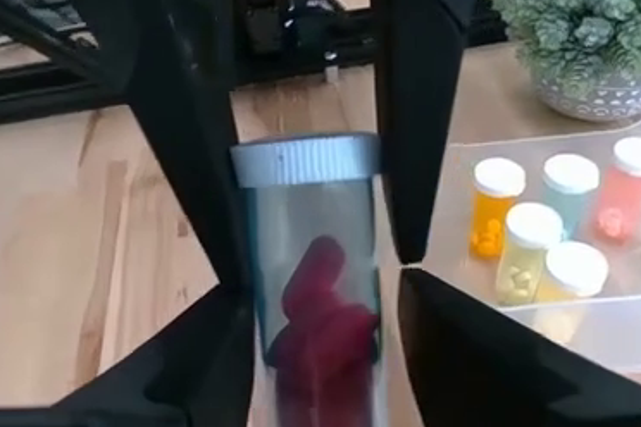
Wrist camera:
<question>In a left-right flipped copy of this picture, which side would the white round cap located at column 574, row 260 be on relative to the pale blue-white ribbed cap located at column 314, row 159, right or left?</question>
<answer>left</answer>
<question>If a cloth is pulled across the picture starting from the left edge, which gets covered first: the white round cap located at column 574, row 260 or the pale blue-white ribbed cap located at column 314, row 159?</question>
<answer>the pale blue-white ribbed cap</answer>
